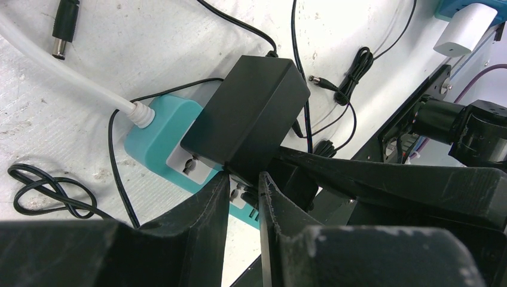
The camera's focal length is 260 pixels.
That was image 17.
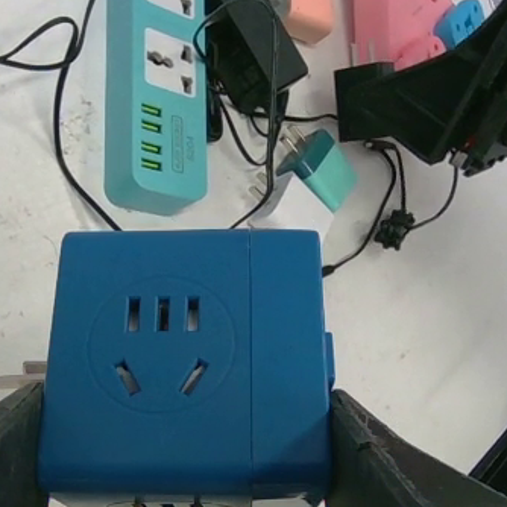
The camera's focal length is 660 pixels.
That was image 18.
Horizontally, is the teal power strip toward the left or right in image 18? left
